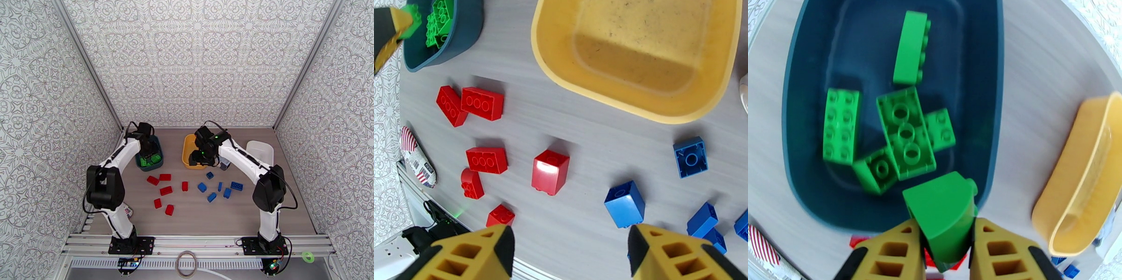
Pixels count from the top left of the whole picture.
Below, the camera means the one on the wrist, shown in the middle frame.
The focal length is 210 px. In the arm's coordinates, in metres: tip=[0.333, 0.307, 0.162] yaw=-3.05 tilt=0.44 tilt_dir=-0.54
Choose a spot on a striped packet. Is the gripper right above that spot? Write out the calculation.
Striped packet: at (416, 160)
Spot straight below the gripper: (625, 148)
Error right in the image ≈ -0.413 m
Error up in the image ≈ -0.067 m
Image right, in the arm's axes = (cos(yaw), sin(yaw)) = (cos(-3.05), sin(-3.05)) = (-0.996, -0.091)
Image up, in the arm's axes = (-sin(yaw), cos(yaw)) = (0.091, -0.996)
Move = error right × image right + error up × image up = -0.413 × (-0.996, -0.091) + (-0.067) × (0.091, -0.996) = (0.405, 0.104) m
New position = tip + move = (0.333, 0.307) + (0.405, 0.104) = (0.738, 0.411) m
Distance to move = √(0.405² + 0.104²) = 0.418 m
Lined up (within 0.02 m)? 0.418 ≥ 0.02, so no
